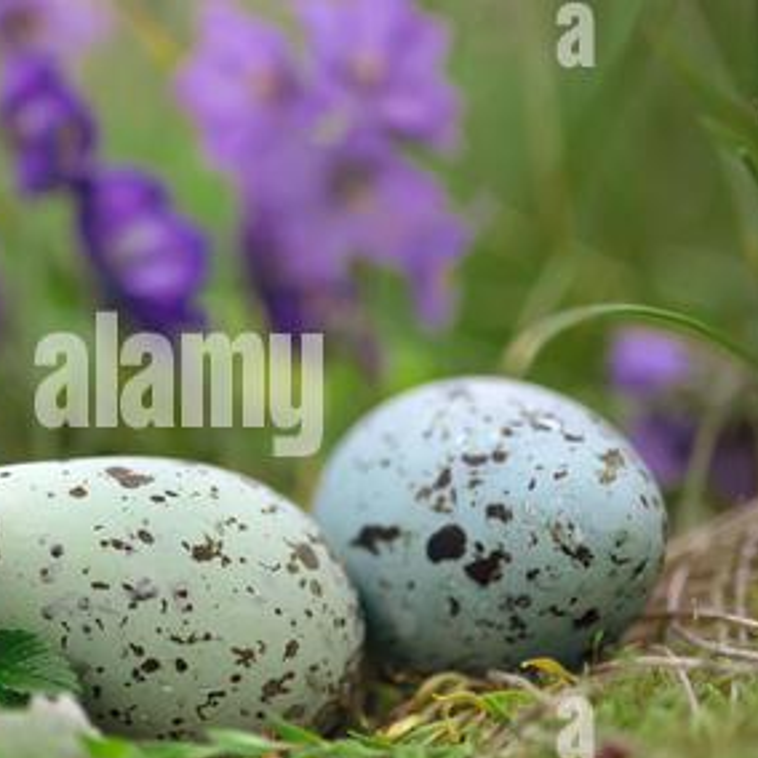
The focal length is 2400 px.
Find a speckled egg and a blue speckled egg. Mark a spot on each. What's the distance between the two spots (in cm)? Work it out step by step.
Speckled egg: at (156, 591), depth ≈ 39.9 cm
Blue speckled egg: at (492, 527), depth ≈ 42.3 cm
Difference in the image plane ≈ 6.0 cm
Depth difference = 42.3 - 39.9 = 2.4 cm
Distance = √(difference in the image plane² + depth difference²) = √(6.0² + 2.4²) = 6.5 cm
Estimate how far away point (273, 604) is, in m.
0.41
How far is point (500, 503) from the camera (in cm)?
42.3
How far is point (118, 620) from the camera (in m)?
0.40
